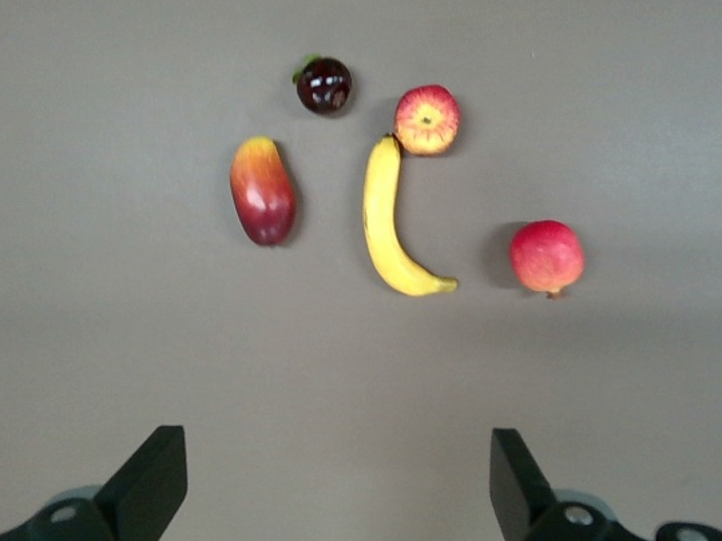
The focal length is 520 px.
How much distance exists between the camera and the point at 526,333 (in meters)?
0.616

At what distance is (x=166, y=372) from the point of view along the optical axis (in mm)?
659

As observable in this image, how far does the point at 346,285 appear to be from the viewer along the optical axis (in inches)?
24.65

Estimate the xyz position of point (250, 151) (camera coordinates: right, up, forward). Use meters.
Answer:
(-0.120, 0.130, 0.566)

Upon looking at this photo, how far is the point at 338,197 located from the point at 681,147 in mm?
394

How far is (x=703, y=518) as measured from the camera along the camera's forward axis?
24.83 inches

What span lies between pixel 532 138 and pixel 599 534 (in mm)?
546

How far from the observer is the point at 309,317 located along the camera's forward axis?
63.5cm

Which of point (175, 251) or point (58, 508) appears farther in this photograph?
point (175, 251)

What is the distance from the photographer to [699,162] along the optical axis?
1.879 ft

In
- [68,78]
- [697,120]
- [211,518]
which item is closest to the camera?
[697,120]

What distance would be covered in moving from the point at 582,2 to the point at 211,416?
0.658 metres

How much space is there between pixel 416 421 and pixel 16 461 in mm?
530

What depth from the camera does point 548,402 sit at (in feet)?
2.053

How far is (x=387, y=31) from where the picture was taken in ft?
1.905

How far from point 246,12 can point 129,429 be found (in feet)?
1.759

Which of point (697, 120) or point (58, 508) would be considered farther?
point (697, 120)

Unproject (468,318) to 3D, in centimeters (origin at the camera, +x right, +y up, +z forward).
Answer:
(12.9, -5.7, 62.0)

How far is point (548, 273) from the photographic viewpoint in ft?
1.753

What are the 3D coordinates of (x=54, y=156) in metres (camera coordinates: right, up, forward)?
(-0.373, 0.138, 0.629)

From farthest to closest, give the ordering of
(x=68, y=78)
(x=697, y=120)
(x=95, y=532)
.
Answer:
(x=68, y=78) > (x=697, y=120) > (x=95, y=532)

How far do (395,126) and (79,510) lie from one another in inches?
21.31
